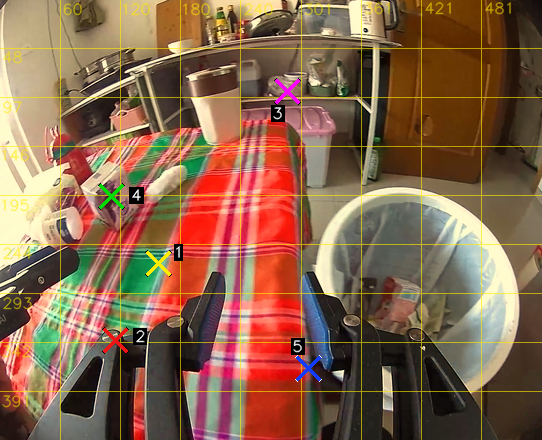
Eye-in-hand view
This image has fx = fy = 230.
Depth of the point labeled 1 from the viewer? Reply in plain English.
It's about 7.9 inches away.
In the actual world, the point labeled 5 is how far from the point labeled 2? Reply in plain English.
approx 5.0 inches
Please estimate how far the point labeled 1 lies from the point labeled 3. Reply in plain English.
The distance is about 43.1 inches.
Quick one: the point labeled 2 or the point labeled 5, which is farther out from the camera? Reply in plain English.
That would be the point labeled 5.
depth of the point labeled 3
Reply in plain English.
Depth: 40.1 inches.
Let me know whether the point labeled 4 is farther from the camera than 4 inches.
yes
